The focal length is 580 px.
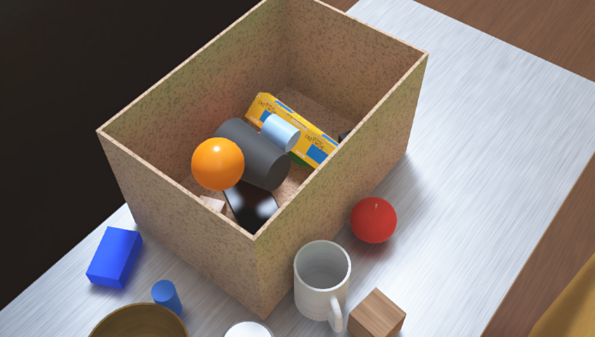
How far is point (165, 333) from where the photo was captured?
788 millimetres

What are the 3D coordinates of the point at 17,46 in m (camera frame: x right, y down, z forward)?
(-0.497, -0.217, 1.040)

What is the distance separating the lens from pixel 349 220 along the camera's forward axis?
2.990 feet

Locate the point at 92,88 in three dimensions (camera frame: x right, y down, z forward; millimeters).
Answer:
(-434, -168, 1236)

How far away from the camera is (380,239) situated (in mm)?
854

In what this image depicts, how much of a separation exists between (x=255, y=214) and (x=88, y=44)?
54.2cm

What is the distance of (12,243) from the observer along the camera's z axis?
4.192 feet

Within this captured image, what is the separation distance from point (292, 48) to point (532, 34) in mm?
1893

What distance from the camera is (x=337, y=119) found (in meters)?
1.033

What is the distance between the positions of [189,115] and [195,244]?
20.5 cm

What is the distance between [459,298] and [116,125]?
52.9 centimetres

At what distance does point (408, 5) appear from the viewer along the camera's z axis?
1228mm

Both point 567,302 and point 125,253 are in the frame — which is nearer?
point 125,253

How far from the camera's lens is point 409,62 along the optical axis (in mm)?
848

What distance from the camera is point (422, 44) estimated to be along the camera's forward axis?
115.5 cm

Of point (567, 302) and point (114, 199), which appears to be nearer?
point (567, 302)

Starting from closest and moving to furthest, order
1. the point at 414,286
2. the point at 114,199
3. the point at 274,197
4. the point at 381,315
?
1. the point at 381,315
2. the point at 414,286
3. the point at 274,197
4. the point at 114,199

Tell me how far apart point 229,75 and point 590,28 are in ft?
7.254

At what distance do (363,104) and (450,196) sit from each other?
0.208m

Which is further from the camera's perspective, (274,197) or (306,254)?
(274,197)

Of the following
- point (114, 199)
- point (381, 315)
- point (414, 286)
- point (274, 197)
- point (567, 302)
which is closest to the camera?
point (381, 315)

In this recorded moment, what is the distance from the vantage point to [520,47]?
2492 mm

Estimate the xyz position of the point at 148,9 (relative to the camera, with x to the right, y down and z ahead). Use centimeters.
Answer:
(-31.9, -34.0, 125.1)
